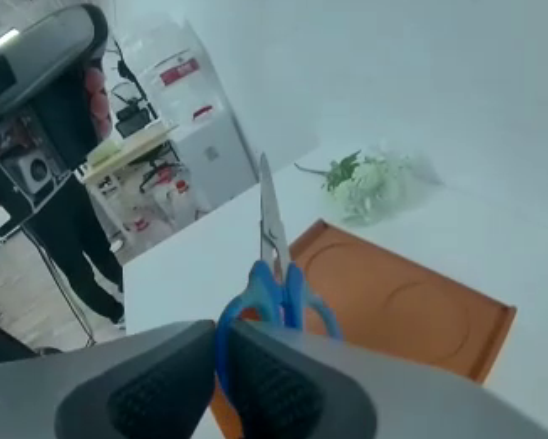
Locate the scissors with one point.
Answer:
(271, 273)

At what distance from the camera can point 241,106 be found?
969 millimetres

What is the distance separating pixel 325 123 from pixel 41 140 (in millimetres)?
598

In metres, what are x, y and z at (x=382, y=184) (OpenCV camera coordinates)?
(0.176, -0.054, 0.404)

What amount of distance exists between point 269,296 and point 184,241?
1.546 ft

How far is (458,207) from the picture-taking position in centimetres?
37.9

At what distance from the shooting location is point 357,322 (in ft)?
0.790

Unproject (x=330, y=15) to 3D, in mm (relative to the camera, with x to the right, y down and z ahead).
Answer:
(121, -372, 395)

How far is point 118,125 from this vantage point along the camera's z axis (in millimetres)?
3082

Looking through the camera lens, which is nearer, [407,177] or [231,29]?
[407,177]

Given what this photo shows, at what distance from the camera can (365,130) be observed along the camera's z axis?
0.519 m

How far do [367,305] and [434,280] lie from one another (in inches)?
2.80

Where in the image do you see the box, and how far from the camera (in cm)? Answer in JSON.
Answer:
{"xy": [411, 310], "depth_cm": 23.0}

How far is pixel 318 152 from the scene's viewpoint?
25.97 inches

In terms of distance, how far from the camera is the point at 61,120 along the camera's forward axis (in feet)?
0.449

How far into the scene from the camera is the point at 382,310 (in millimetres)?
241

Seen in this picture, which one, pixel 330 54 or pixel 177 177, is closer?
pixel 330 54

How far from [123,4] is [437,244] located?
8.854 ft

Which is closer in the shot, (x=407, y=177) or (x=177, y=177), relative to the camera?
(x=407, y=177)
